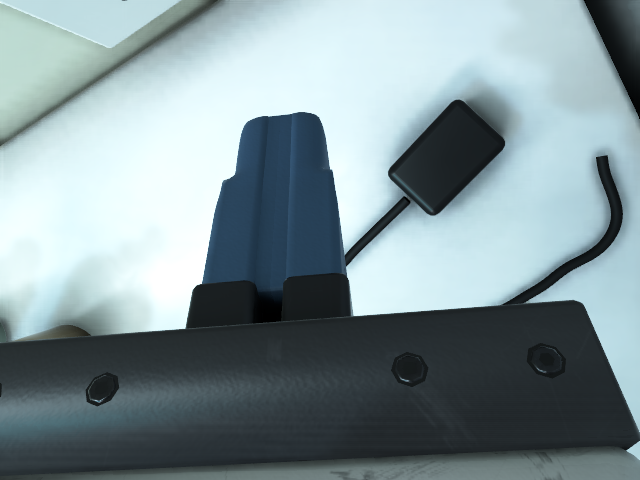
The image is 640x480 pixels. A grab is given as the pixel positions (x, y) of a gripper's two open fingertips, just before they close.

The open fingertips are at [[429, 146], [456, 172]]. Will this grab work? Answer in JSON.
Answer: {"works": false, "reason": "too_narrow"}

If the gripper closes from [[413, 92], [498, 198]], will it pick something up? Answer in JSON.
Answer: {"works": true}

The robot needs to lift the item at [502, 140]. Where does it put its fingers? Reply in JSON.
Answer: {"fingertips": [[405, 125], [480, 194]]}

